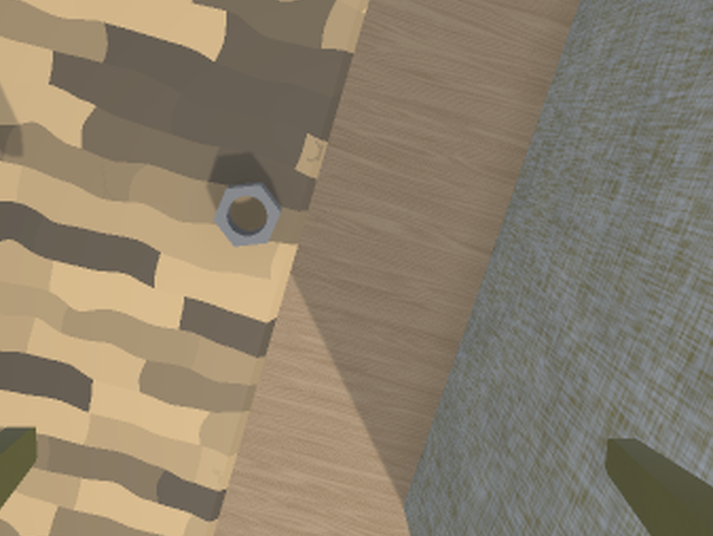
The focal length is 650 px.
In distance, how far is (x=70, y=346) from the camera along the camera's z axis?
151 millimetres

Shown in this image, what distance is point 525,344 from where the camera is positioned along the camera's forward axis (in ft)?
2.470

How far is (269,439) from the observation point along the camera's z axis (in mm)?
992

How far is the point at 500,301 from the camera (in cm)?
86.4

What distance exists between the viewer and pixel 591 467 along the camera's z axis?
562 millimetres

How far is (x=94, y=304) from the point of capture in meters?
0.149

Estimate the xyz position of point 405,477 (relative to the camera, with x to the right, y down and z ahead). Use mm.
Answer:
(73, 322, 1022)

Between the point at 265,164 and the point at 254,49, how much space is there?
0.081 ft

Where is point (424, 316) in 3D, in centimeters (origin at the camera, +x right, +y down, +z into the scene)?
(9.7, 7.1, 96.3)

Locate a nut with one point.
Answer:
[233, 227]

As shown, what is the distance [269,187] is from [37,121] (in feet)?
0.175

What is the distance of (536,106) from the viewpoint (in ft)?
2.965

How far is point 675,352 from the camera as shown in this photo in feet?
1.624
